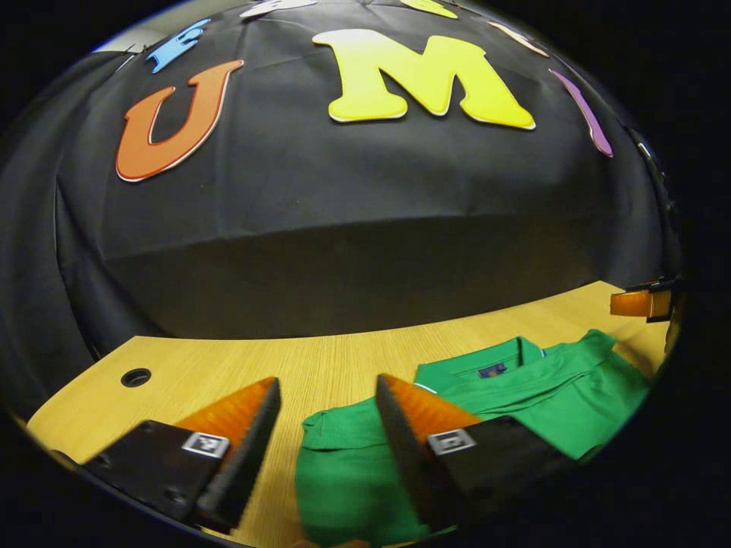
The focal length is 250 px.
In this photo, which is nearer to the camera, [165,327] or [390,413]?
[390,413]

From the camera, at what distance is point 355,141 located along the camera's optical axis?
0.889ft

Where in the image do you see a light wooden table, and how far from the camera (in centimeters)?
(319, 365), 26.7 centimeters

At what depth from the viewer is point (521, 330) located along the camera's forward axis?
0.289m

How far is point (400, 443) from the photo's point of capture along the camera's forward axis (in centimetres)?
7.9

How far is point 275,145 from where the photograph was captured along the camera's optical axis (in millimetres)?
266

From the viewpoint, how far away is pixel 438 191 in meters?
0.288

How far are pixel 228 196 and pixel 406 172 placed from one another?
9.29 inches

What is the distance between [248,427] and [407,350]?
0.788 ft

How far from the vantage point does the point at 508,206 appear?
296mm

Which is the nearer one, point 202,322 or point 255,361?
point 255,361

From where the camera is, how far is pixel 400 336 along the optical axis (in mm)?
325

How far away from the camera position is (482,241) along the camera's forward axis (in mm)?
312

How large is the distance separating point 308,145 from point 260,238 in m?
0.153

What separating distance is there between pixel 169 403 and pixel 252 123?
423 mm

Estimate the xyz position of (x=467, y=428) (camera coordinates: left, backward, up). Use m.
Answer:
(-0.041, -0.068, -0.064)

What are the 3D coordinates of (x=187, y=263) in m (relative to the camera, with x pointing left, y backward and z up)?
(0.259, -0.289, 0.019)

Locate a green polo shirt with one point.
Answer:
[532,388]
